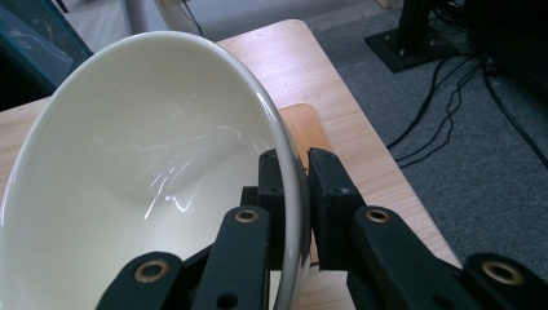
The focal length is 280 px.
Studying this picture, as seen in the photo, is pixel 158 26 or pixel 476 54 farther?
pixel 158 26

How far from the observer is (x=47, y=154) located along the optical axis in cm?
15.0

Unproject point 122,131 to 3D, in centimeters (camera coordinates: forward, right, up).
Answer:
(16.8, -9.1, 1.4)

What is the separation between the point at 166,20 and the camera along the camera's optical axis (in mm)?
1397

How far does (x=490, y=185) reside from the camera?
2.763 ft

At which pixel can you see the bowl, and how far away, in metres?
[129,168], 0.174 metres

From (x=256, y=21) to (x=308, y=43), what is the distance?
1.573 m

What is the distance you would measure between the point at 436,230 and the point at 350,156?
7.5cm

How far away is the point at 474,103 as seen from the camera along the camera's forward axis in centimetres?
103.2

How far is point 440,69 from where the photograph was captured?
1172 millimetres

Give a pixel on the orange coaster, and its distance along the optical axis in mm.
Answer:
[309, 129], 238 mm

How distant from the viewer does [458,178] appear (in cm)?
87.5

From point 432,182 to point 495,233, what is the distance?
0.205m

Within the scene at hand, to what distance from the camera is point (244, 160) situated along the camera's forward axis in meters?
0.159

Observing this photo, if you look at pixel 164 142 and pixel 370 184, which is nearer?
pixel 164 142

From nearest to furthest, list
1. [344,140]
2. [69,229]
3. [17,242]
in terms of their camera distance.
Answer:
[17,242], [69,229], [344,140]

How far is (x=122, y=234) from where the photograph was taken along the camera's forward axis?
17.1 centimetres

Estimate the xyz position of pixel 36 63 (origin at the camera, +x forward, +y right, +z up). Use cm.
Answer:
(128.4, -108.9, 41.8)

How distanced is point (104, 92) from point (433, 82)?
4.141 feet
